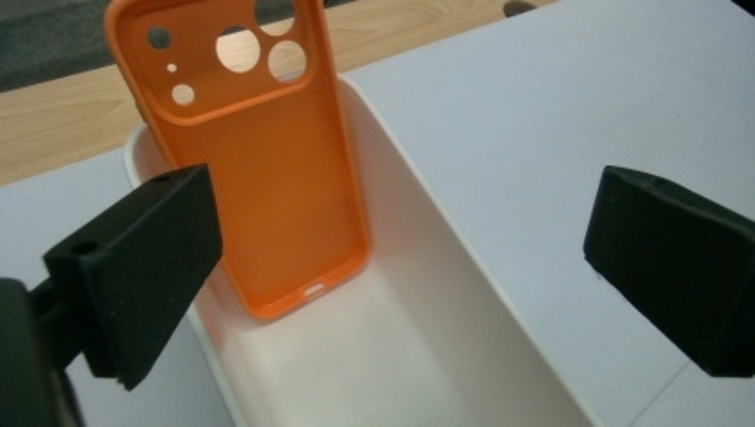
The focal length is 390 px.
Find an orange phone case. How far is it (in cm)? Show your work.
Location: (248, 120)
Edges: (173, 163), (344, 128)
Apparent size = √((344 − 173)² + (163 − 128)²) = 175 px
Actual size ≈ 7.3 cm
Depth = focal length × actual size ÷ apparent size = 390 × 7.3 ÷ 175 = 16.3 cm
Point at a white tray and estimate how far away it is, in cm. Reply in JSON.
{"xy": [406, 351], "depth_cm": 21.0}
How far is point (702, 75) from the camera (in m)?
0.38
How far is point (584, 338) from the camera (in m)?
0.23
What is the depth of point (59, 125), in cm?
26.7
